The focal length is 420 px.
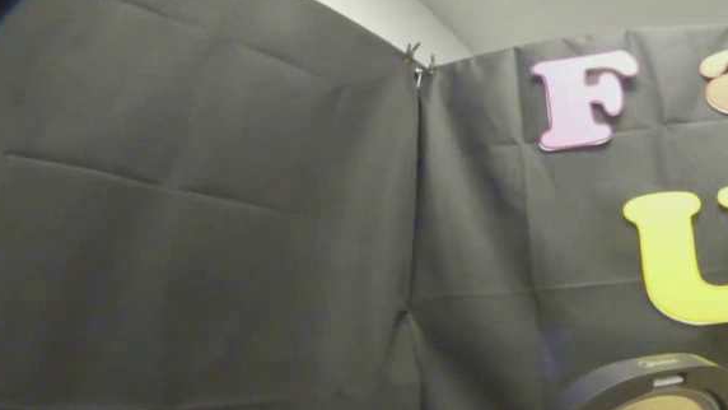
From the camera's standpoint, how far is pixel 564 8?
2344 mm

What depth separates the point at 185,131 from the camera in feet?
2.401

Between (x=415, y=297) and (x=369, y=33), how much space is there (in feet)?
3.169

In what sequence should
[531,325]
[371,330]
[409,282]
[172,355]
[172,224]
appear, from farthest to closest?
[409,282]
[371,330]
[531,325]
[172,224]
[172,355]

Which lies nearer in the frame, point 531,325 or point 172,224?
point 172,224

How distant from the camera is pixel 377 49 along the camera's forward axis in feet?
4.209

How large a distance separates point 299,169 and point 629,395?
80.3cm

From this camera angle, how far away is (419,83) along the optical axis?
1372 mm

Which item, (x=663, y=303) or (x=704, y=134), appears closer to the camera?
(x=663, y=303)

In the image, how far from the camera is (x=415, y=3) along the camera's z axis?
8.303 feet

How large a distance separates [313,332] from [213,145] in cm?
46.4

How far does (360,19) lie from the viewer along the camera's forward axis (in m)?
1.976

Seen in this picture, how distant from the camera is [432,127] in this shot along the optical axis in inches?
47.61

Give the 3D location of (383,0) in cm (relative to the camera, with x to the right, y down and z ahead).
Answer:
(-1.1, -139.3, 219.6)

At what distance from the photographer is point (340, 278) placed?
0.887 metres

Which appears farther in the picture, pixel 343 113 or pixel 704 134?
pixel 343 113

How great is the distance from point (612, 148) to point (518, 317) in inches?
20.51

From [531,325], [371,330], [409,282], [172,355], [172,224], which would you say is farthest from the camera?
[409,282]

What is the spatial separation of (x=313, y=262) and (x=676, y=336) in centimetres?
77.8

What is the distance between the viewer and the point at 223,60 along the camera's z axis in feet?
2.733

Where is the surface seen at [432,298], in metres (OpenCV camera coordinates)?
(0.164, 0.262, 0.969)

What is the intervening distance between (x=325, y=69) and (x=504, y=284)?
793 millimetres

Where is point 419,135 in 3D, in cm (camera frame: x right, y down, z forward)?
(16.0, -24.4, 124.3)
